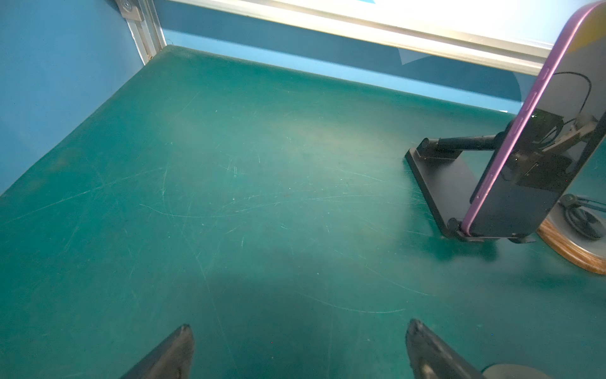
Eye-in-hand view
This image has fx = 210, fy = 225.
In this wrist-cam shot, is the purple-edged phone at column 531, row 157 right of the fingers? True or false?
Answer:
True
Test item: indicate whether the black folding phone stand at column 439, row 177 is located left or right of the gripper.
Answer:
Right
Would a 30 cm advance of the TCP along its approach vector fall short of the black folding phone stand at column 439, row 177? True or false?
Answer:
False
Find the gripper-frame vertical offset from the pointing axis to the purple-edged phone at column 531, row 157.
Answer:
0.05 m up
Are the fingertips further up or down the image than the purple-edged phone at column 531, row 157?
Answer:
Down
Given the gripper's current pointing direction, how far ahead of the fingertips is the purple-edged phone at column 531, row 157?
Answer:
0.09 m
